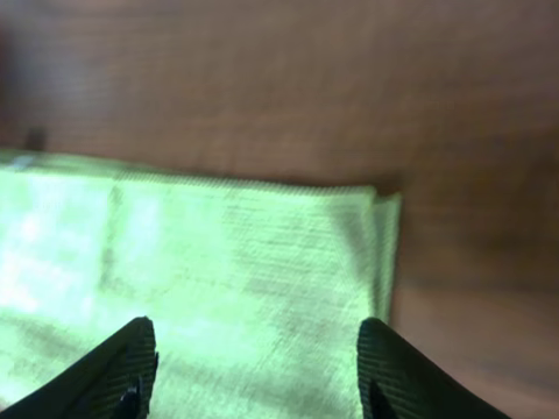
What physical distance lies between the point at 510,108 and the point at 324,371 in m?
0.13

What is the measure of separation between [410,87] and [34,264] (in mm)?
247

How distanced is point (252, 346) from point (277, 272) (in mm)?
35

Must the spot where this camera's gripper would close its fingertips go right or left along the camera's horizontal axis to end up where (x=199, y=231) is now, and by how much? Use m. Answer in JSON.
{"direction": "left", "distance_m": 0.035}

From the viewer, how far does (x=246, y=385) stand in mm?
174

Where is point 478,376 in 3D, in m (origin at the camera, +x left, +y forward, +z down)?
(-0.076, 0.150, 0.064)

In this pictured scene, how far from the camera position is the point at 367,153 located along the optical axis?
0.18 meters

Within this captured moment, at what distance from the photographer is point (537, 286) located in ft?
0.49

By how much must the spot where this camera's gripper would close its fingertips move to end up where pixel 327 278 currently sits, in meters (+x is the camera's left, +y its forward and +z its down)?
(-0.028, 0.073, -0.004)

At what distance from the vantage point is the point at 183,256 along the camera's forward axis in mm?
195

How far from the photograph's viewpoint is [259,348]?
171 mm

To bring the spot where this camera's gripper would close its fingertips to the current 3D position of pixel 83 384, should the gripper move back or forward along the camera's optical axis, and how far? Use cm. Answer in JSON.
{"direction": "back", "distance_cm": 3.7}

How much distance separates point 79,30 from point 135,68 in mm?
71

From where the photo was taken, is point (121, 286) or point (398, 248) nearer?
point (398, 248)

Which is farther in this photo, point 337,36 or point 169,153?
point 169,153

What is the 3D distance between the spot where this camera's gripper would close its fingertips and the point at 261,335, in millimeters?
81

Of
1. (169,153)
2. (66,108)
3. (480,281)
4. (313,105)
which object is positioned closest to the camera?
(480,281)

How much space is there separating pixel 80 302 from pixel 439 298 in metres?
0.19

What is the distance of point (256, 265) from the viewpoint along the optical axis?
0.18 m

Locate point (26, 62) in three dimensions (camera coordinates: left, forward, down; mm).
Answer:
(200, 281, -116)

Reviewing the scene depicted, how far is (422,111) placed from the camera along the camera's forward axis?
0.573ft

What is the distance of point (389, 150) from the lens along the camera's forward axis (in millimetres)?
176

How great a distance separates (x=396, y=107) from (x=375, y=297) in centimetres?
8.7

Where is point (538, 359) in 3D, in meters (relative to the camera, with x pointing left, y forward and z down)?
(-0.095, 0.145, 0.055)

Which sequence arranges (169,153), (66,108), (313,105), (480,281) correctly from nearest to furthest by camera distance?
1. (480,281)
2. (313,105)
3. (169,153)
4. (66,108)

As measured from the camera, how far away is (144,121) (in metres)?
0.23

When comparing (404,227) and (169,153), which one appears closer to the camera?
(404,227)
